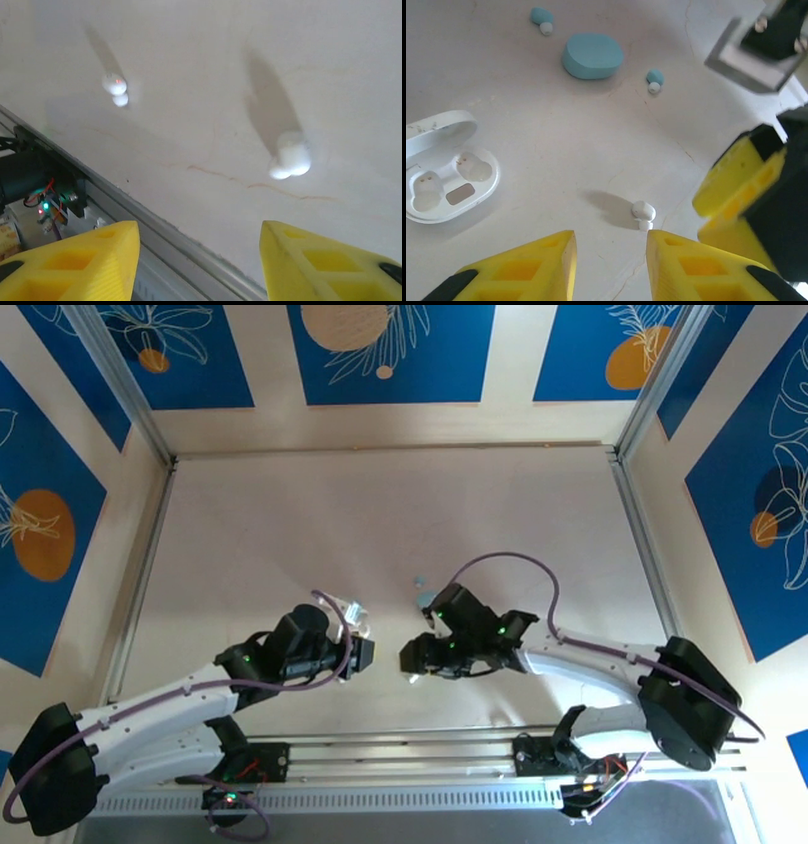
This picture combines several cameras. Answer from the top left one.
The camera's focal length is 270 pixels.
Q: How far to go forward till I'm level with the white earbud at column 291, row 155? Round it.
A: 5 centimeters
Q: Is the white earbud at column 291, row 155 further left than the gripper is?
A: no
